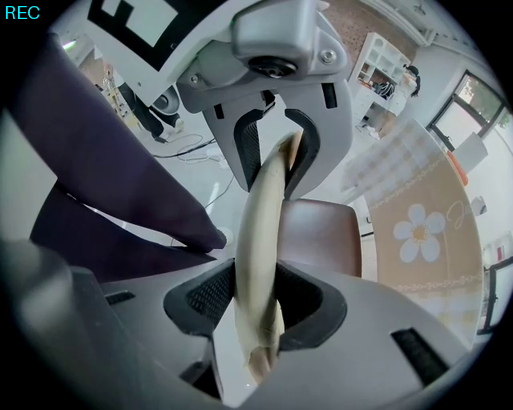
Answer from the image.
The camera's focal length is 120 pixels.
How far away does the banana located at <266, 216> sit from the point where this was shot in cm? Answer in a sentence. Along the camera's viewing axis, the banana located at <266, 216> is 10.5 centimeters out.
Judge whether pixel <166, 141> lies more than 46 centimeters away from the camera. yes
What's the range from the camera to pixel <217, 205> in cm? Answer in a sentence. The camera sees pixel <217, 205> at a depth of 81.7 centimeters.
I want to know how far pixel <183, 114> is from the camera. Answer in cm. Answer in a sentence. The depth of pixel <183, 114> is 126.1 centimeters.
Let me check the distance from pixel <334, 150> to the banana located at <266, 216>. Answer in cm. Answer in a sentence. The distance from pixel <334, 150> to the banana located at <266, 216> is 7.3 centimeters.
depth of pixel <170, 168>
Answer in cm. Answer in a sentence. The range from the camera to pixel <170, 168> is 94.1 centimeters.
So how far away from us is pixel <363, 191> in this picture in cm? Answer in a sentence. The distance from the camera to pixel <363, 191> is 46.9 centimeters.
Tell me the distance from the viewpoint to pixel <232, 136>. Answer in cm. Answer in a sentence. Pixel <232, 136> is at a depth of 8.4 centimeters.
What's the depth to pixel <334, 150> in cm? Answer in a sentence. From the lens, pixel <334, 150> is about 7.0 centimeters away.
